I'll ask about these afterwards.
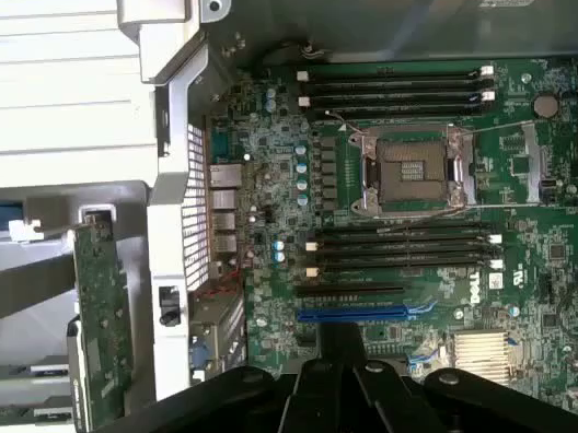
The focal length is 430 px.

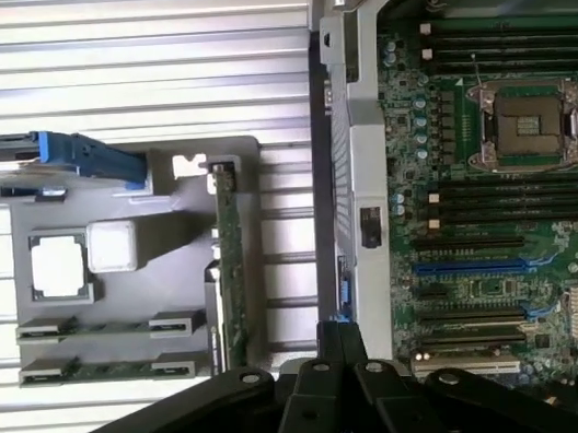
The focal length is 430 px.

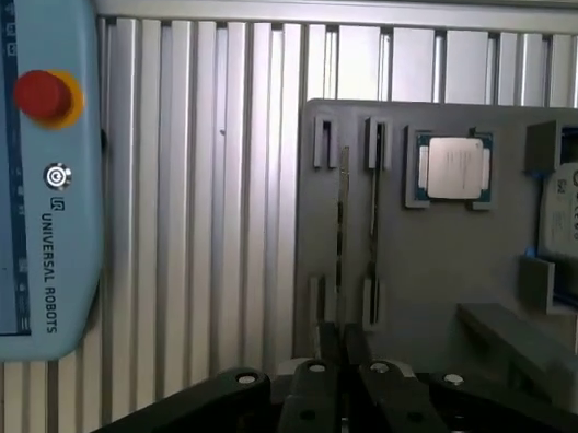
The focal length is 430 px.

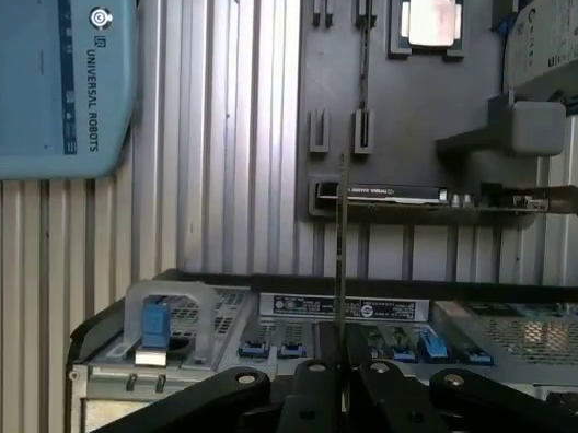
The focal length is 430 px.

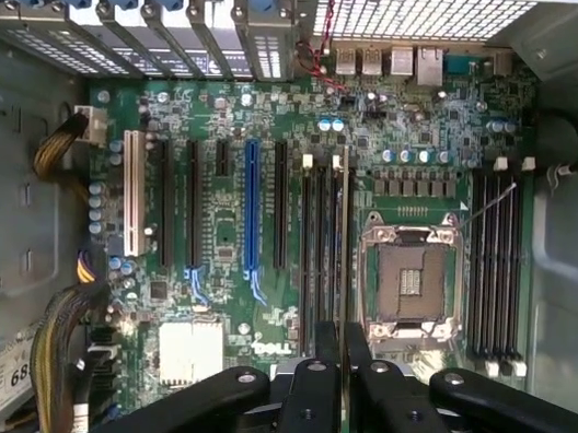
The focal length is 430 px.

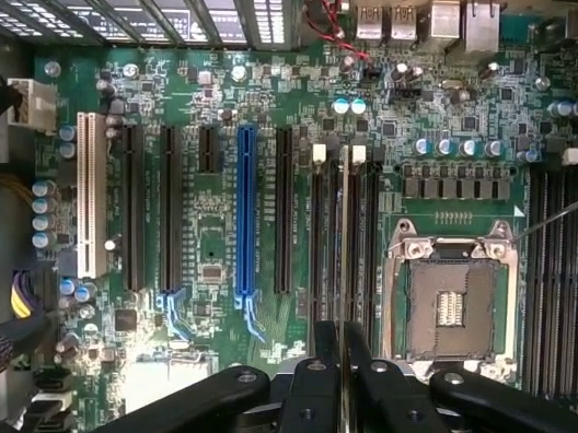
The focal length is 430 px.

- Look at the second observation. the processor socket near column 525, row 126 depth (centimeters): 35
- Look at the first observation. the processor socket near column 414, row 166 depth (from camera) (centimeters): 35
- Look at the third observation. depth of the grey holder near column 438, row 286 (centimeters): 31
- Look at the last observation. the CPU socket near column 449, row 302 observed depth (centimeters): 24
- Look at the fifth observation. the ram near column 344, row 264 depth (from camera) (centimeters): 31
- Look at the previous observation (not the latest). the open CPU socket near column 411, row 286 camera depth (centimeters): 31
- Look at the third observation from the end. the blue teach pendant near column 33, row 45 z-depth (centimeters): 34
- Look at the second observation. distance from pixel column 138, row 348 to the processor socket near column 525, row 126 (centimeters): 38
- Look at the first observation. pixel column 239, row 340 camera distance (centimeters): 33
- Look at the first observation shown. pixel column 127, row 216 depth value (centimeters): 38
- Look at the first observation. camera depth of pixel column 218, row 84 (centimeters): 28
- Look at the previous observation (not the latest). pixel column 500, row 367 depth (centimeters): 30
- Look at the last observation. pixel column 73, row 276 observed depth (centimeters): 24
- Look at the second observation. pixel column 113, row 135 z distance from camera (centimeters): 39
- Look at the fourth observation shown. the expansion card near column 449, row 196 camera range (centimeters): 30
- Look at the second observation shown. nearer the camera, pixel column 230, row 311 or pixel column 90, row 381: pixel column 230, row 311
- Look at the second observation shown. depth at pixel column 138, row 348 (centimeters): 38
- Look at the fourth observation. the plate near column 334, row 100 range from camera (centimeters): 36
